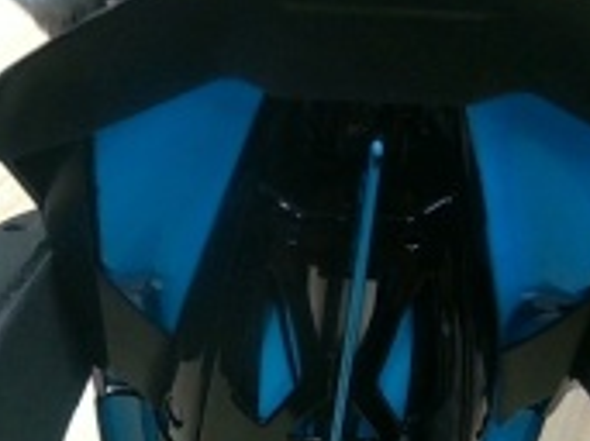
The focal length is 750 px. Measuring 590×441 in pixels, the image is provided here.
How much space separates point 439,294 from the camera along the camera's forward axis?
78 millimetres

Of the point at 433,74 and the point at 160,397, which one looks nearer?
the point at 433,74

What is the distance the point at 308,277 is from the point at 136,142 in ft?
0.073

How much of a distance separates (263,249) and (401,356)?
0.019 metres

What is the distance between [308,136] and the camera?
0.240 feet

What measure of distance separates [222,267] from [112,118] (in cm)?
2.0

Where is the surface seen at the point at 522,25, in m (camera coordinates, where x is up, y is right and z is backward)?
(0.016, 0.019, -0.062)

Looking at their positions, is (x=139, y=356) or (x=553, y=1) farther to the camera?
(x=139, y=356)

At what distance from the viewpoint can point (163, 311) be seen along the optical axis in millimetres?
81

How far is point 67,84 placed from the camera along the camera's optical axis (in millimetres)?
68

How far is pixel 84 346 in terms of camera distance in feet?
0.290

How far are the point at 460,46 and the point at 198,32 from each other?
0.022 metres

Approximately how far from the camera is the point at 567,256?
0.078 m

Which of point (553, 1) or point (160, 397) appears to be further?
point (160, 397)

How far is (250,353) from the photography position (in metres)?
0.081

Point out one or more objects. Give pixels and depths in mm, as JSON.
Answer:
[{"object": "glossy black-and-blue computer mouse", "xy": [339, 360], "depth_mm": 80}]

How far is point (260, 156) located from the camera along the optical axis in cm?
7.4

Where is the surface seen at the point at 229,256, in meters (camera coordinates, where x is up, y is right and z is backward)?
(-0.004, -0.007, -0.078)
